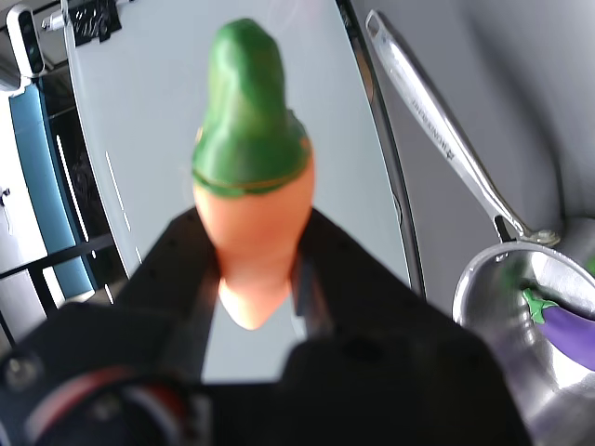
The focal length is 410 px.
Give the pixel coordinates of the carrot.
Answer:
[253, 219]

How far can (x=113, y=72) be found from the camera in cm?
43.8

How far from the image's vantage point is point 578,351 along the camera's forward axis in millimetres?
256

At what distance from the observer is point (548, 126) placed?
0.275m

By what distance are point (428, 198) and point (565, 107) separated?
0.253 meters

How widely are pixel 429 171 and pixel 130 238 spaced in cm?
38.7

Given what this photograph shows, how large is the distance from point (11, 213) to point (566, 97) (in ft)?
10.711

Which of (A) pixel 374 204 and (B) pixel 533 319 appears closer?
(B) pixel 533 319

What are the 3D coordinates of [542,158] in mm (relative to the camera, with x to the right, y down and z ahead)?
(227, -60, 292)

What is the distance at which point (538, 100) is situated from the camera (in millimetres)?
274

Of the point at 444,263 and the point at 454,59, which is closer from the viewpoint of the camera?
the point at 454,59

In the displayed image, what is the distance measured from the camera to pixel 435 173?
17.95 inches

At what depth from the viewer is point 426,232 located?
0.515 meters

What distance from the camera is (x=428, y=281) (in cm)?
54.6

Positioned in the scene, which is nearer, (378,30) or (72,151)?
(378,30)

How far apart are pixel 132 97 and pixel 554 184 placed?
18.85 inches

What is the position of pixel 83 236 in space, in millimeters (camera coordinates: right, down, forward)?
(-1549, 80, 2723)

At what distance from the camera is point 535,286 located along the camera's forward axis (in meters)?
0.333
